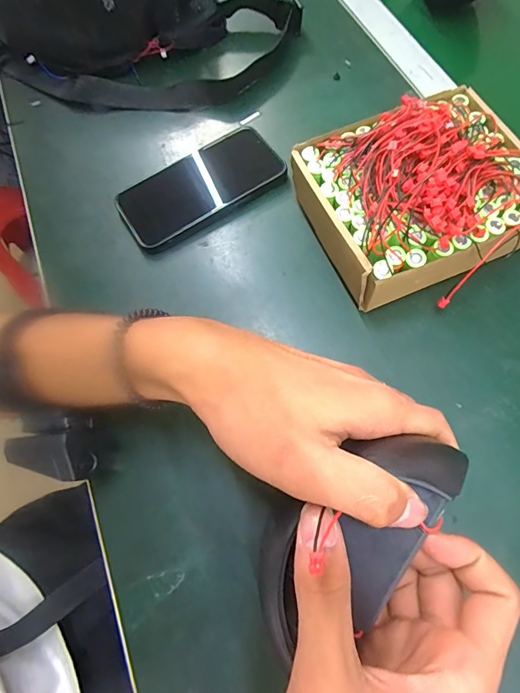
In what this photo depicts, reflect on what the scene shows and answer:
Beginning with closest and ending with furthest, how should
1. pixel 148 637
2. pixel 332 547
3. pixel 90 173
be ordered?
pixel 332 547 → pixel 148 637 → pixel 90 173

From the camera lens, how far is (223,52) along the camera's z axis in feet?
1.43

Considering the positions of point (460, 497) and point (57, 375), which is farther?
point (460, 497)

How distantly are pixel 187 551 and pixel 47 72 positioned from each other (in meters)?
0.50

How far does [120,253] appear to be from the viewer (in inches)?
14.17

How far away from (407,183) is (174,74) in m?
0.30

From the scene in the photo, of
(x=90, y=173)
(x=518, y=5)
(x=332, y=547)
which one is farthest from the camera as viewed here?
(x=518, y=5)

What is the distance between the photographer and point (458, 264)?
0.933 ft

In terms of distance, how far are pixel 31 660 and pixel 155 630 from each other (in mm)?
201

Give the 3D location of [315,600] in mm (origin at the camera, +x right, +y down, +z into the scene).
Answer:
(21, 94, 153)

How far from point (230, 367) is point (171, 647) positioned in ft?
0.60

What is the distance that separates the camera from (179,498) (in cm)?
28.0

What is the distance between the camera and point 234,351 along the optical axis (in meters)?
0.20

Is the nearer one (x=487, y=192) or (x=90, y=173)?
(x=487, y=192)

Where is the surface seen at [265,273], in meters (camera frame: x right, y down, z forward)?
(0.006, -0.062, 0.333)

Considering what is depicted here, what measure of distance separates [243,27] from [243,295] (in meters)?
0.33

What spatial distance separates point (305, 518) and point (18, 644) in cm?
33.9

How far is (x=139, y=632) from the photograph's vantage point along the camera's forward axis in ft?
0.84

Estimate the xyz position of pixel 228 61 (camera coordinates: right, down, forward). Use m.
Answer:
(-0.033, -0.314, 0.432)

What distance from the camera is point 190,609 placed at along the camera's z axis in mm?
257

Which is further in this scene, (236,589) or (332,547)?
(236,589)

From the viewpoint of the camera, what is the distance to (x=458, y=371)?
0.931 feet

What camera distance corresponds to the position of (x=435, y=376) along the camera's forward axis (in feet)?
0.94
